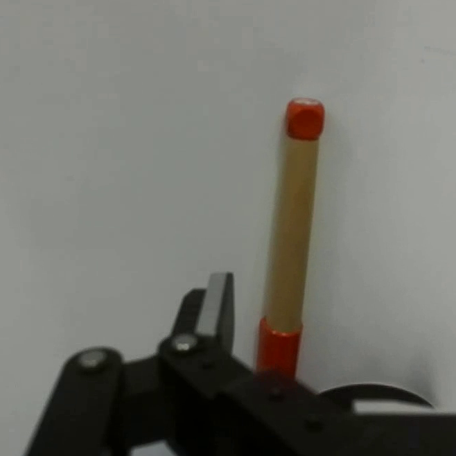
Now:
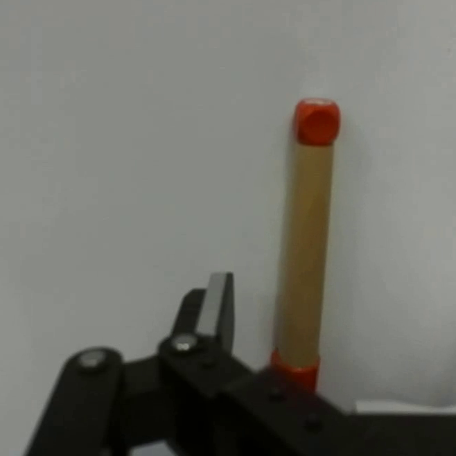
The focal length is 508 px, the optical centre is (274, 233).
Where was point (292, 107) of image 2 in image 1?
[284, 106]
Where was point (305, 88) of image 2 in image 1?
[295, 89]
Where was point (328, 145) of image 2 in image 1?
[314, 139]
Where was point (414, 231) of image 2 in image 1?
[390, 220]
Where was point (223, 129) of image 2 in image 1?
[222, 123]
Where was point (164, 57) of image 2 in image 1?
[171, 59]
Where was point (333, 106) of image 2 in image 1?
[319, 106]
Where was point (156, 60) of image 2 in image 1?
[164, 61]
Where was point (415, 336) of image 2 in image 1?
[391, 315]
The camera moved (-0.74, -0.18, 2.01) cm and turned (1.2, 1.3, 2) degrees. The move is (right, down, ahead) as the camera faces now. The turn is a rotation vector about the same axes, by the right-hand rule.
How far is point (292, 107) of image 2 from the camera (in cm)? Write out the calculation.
In image 1: (284, 106)
Lens distortion: small
Without the rotation = (284, 106) rotated by (-1.2, -1.3, -2) degrees = (268, 117)
Disparity in x = 268 - 292 = -24 px
Pixels from centre = 268 - 274 = -6 px
Depth = (focal length × move right - pixels from centre × move ahead) / disparity = (508 × (-0.74) - (-6) × 2.01) / (-24) = (-375.92 - (-12.06)) / (-24) = -363.86 / (-24) = 15.2 cm
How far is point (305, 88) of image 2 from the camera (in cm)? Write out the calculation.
In image 1: (295, 89)
Lens distortion: small
Without the rotation = (295, 89) rotated by (-1.2, -1.3, -2) degrees = (279, 100)
Disparity in x = 279 - 305 = -26 px
Pixels from centre = 279 - 274 = 5 px
Depth = (focal length × move right - pixels from centre × move ahead) / disparity = (508 × (-0.74) - 5 × 2.01) / (-26) = (-375.92 - 10.05) / (-26) = -385.97 / (-26) = 14.8 cm
